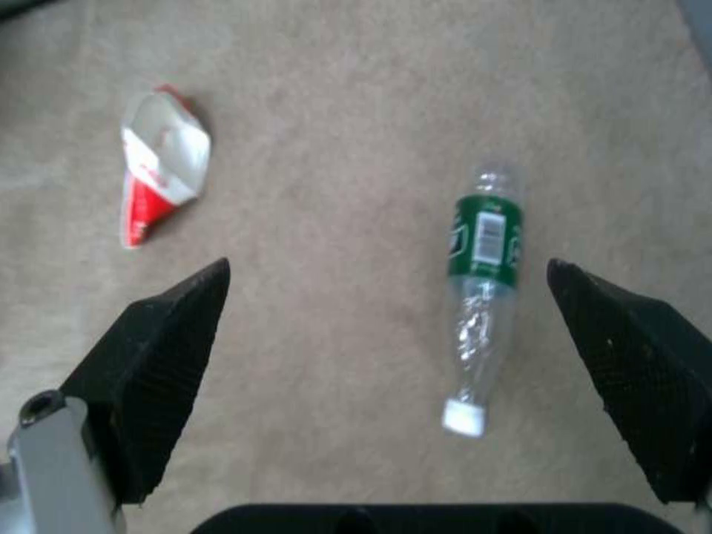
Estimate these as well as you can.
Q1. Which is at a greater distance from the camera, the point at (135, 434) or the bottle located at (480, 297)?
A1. My answer is the bottle located at (480, 297).

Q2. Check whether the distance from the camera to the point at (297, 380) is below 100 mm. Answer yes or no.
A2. no

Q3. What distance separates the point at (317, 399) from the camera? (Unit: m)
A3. 0.358 m.

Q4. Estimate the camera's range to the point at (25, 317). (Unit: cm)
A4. Roughly 46.4 cm from the viewpoint.

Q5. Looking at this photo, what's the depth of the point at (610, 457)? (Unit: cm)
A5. Approximately 29.4 cm.

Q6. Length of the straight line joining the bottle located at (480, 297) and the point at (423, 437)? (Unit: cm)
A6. Around 11.3 cm, point to point.

